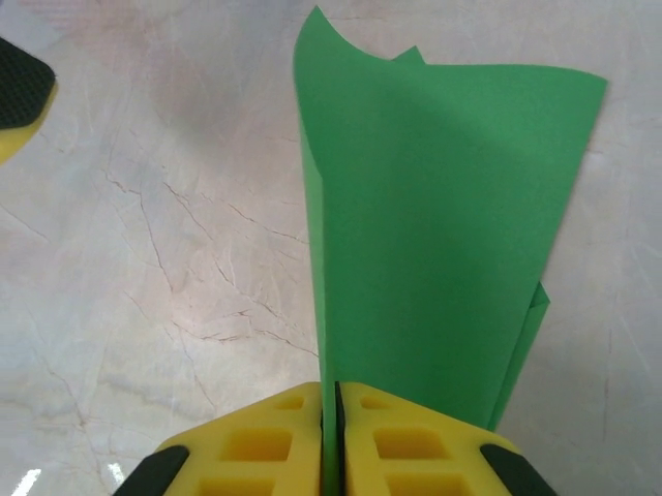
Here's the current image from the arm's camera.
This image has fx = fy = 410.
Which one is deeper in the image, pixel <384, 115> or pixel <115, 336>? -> pixel <115, 336>
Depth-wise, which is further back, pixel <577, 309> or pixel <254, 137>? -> pixel <254, 137>
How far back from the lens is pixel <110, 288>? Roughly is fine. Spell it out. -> eighteen centimetres
